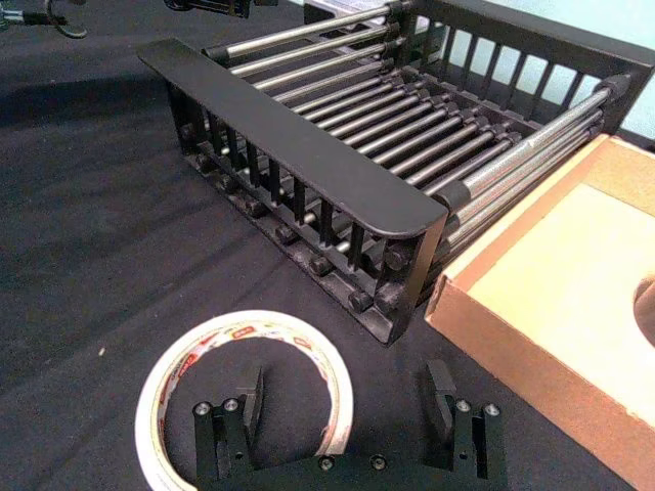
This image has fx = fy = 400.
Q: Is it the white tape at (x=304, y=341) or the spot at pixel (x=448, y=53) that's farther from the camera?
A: The spot at pixel (x=448, y=53)
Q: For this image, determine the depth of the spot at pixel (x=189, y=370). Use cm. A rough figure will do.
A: 19 centimeters
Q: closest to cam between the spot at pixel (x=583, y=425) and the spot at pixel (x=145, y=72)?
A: The spot at pixel (x=583, y=425)
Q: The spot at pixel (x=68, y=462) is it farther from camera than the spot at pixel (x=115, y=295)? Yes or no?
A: No
